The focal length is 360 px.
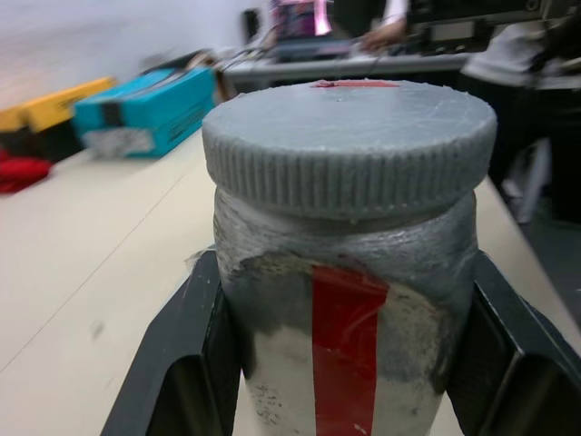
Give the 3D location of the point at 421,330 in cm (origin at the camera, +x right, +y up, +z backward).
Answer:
(2.2, -1.9, -6.0)

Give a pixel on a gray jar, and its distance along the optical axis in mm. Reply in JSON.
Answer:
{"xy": [349, 345], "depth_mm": 61}

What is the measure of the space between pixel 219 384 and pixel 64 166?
77.2 cm

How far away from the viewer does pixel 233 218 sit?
0.197ft

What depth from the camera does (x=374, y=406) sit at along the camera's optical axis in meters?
0.068

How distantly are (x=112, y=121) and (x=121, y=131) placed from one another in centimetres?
2.2

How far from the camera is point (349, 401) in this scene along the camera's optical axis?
68mm

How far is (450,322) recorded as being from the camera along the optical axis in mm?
62

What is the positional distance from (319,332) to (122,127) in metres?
0.666

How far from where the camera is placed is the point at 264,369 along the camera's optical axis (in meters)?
0.071

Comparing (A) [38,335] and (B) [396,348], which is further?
(A) [38,335]

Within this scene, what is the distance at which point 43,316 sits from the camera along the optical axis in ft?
1.094

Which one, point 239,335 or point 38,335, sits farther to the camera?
point 38,335

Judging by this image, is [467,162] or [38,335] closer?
[467,162]

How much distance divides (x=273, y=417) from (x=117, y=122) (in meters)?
0.657

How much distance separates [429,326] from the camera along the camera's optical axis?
61 mm

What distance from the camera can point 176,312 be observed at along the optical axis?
6.4 cm

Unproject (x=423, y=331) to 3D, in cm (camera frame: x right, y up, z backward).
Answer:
(2.3, -2.0, -6.1)
